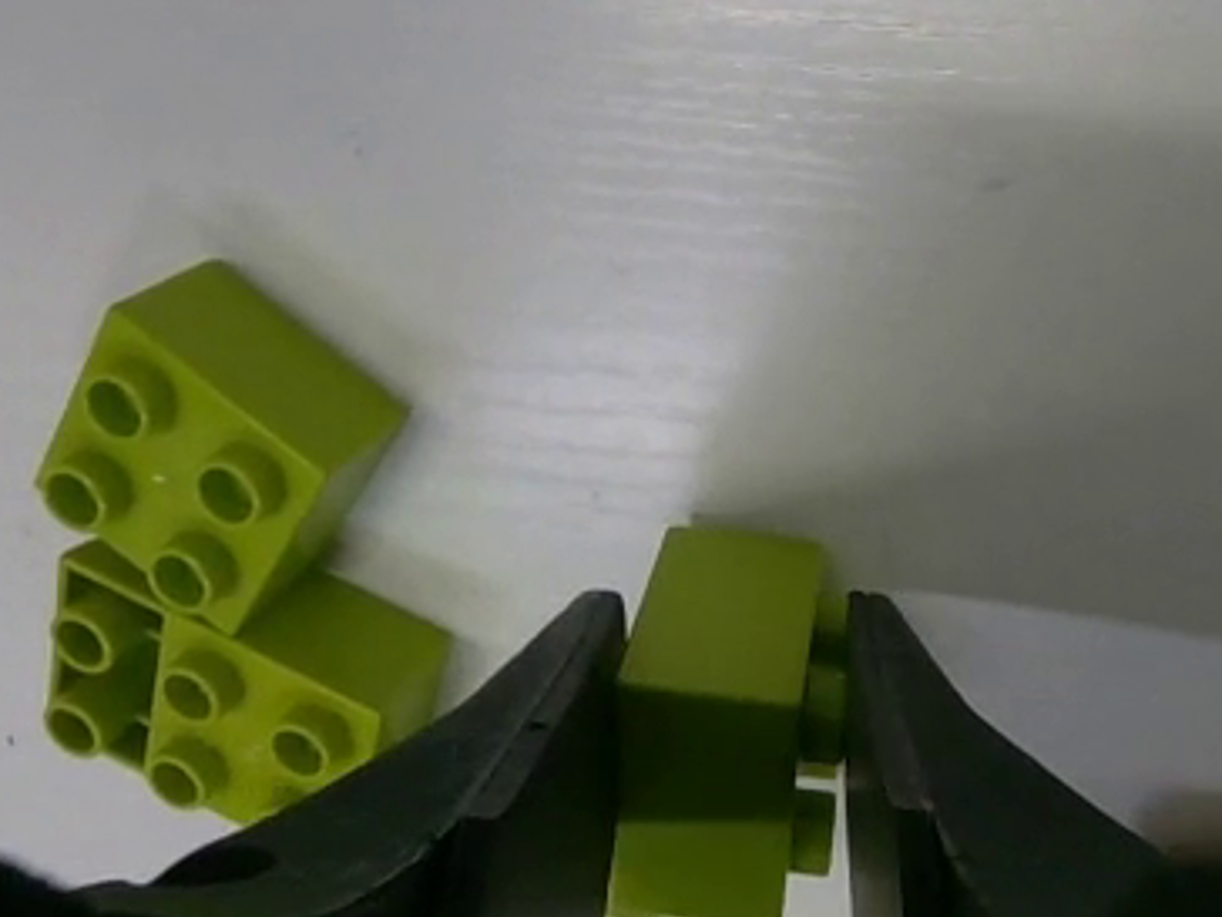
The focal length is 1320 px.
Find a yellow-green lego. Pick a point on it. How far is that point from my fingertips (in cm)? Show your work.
Where the fingertips would meet: at (733, 623), depth ≈ 14.9 cm
Yellow-green lego: at (223, 438), depth ≈ 15.1 cm
Forward = object depth - fingertip depth = 15.1 - 14.9 = 0.2 cm
Right of the fingertips ≈ -5.9 cm
Down from the fingertips ≈ -2.1 cm
Total distance = √(forward² + right² + down²) = √(0.2² + (-5.9)² + (-2.1)²) = 6.3 cm
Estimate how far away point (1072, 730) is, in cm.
15.9
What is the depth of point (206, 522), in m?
0.157
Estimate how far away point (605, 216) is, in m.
0.147
